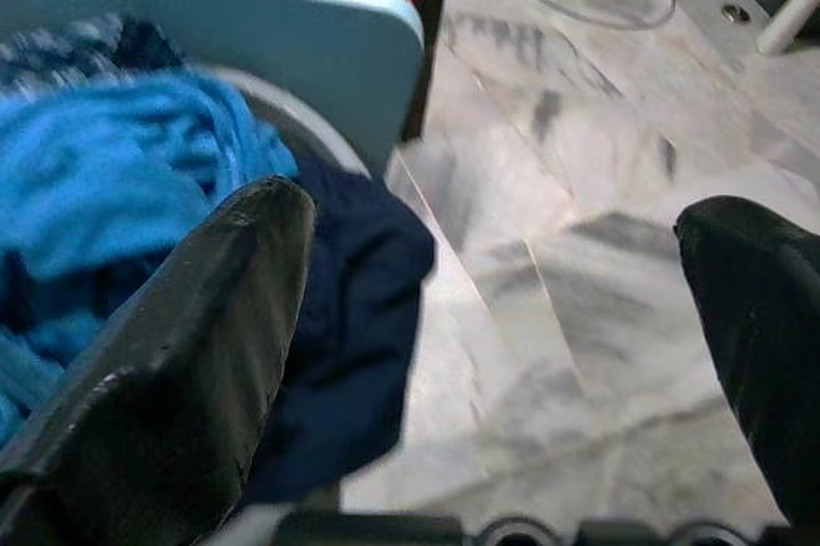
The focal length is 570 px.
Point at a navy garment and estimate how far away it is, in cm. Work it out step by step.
Pixel: (340, 404)
Edge pixels: (321, 487), (370, 181)
Size in pixels = sqrt((370 - 321)^2 + (487 - 181)^2) = 310 px
Actual size ≈ 16.1 cm
Distance from the camera = focal length * actual size / size in pixels = 570 * 16.1 / 310 = 29.6 cm
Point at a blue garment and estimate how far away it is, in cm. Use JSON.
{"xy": [110, 168], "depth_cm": 25.5}
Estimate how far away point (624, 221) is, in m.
1.131
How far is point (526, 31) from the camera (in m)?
1.427
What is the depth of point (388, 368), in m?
0.286
